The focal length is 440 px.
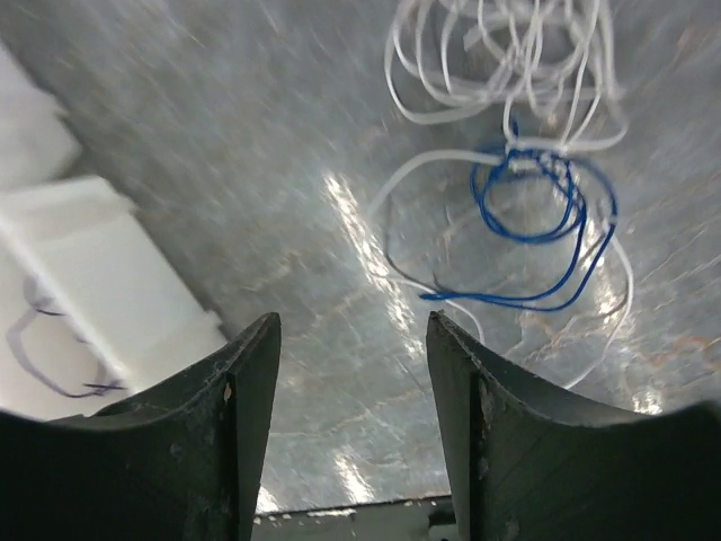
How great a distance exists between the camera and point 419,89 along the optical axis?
0.204m

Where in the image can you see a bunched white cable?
[507,62]

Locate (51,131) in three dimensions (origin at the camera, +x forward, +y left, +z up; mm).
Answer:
(259, 183, 83)

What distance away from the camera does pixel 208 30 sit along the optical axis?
0.223m

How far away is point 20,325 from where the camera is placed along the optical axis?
0.286 meters

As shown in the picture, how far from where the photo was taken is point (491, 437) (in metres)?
0.078

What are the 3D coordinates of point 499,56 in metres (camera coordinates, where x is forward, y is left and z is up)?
(0.190, -0.061, 0.093)

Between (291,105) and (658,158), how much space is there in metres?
0.171

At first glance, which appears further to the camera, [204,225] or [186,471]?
[204,225]

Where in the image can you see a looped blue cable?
(541, 197)

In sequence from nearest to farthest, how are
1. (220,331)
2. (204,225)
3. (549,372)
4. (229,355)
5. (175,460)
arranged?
(175,460) → (229,355) → (549,372) → (204,225) → (220,331)

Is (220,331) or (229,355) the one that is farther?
(220,331)

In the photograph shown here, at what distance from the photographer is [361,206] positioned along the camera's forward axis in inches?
9.18

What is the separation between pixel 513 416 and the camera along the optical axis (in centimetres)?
6.9

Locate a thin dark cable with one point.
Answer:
(56, 355)

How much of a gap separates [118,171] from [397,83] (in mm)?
182

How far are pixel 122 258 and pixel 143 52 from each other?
115mm

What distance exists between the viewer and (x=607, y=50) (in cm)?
17.7

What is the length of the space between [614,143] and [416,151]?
8.7cm

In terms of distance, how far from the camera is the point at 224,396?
0.282ft
